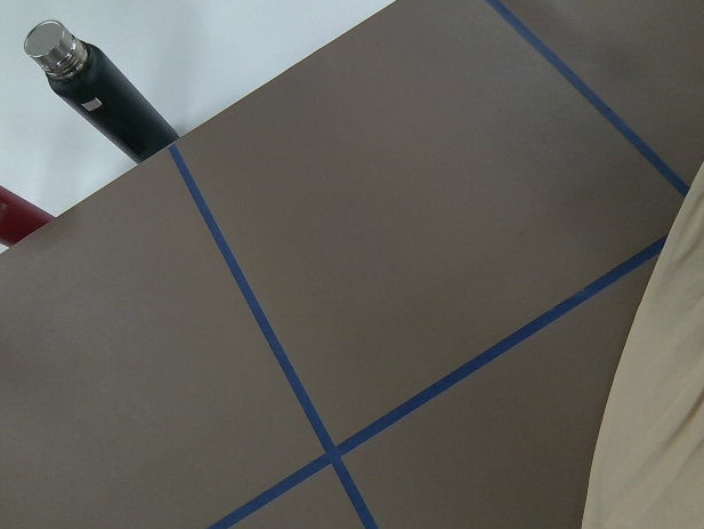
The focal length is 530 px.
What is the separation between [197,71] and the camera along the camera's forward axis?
0.75 meters

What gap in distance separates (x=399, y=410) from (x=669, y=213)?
1.002 feet

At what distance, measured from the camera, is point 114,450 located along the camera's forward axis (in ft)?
1.71

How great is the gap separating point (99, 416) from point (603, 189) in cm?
54.4

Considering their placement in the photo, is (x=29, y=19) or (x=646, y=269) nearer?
(x=646, y=269)

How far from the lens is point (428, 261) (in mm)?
519

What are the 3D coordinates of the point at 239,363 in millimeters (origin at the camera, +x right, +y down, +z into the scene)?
(-112, 98, 524)

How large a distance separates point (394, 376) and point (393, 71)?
1.115 feet

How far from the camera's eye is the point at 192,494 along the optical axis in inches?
19.37

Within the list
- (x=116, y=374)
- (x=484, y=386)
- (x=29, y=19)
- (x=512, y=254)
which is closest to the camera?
(x=484, y=386)

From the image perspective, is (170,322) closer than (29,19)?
Yes

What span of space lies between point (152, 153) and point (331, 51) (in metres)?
0.26

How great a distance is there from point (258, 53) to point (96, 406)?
52.0 cm

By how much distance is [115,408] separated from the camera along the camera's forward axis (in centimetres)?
53.5

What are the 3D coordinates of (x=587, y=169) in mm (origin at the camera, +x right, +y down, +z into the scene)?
(228, -92, 516)

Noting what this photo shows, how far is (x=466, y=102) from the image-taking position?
1.865ft

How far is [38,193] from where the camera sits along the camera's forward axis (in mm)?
723

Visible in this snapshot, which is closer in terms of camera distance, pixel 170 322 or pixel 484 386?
pixel 484 386

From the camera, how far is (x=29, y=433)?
54.5 centimetres

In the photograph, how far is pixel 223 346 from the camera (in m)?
0.53

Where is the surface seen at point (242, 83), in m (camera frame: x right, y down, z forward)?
(-0.155, -0.255, 0.749)

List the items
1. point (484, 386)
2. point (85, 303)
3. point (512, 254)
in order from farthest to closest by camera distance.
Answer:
point (85, 303) > point (512, 254) > point (484, 386)

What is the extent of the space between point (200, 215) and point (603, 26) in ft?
1.57
